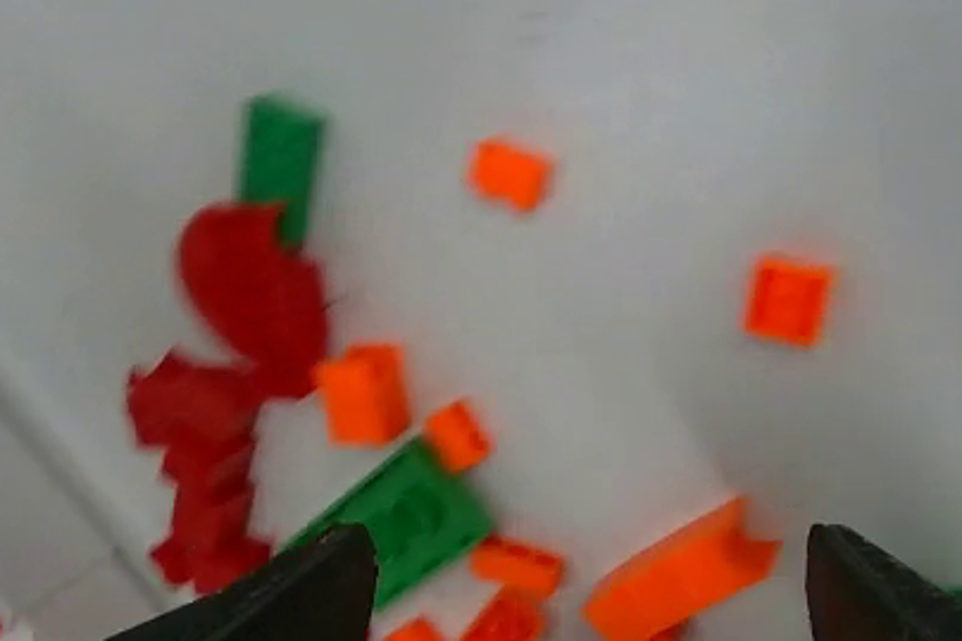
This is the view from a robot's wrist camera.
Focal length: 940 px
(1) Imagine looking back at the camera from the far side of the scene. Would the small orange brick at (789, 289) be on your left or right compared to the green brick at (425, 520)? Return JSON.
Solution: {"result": "left"}
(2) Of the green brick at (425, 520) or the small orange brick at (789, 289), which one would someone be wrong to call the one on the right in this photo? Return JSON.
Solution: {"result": "the green brick"}
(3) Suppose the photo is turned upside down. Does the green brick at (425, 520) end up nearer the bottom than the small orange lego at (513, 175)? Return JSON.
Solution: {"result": "no"}
